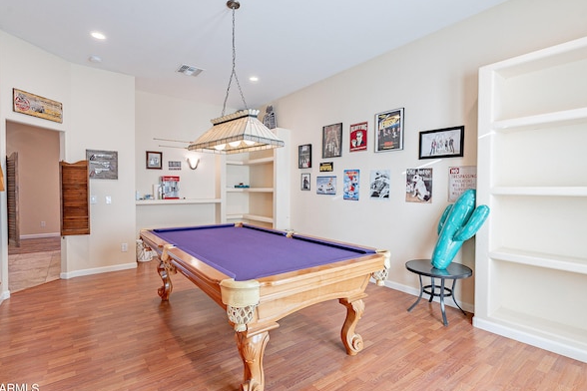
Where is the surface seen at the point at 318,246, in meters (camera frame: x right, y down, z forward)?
(0.23, 0.46, 2.68)

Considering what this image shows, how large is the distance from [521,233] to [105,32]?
4.94m

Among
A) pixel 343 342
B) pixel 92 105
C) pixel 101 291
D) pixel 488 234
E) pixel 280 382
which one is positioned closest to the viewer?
pixel 280 382

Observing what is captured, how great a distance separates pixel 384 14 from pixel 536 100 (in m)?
1.66

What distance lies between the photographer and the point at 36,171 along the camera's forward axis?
7450 millimetres

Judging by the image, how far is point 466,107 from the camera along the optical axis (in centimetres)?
321

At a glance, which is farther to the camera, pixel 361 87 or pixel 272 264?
pixel 361 87

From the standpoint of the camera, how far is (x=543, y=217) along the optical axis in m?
2.78

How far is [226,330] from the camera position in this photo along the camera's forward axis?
8.96 ft

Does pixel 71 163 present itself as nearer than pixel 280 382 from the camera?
No

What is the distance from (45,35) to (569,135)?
555 cm

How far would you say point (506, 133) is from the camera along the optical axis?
2.92m

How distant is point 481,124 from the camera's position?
111 inches

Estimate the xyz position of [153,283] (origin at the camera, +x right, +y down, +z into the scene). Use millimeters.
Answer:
(-1935, 1216, 4025)

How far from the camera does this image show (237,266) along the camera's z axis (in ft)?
6.66

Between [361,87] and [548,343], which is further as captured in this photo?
[361,87]

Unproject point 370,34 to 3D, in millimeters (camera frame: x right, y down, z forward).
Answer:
(900, -1884, 3477)

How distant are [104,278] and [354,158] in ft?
13.3

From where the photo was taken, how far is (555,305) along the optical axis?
2.73m

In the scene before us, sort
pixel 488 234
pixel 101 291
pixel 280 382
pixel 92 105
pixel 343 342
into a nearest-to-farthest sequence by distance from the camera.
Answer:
pixel 280 382, pixel 343 342, pixel 488 234, pixel 101 291, pixel 92 105

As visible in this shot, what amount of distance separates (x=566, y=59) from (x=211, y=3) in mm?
3170

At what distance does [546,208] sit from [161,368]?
3517 millimetres

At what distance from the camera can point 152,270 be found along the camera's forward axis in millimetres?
4666
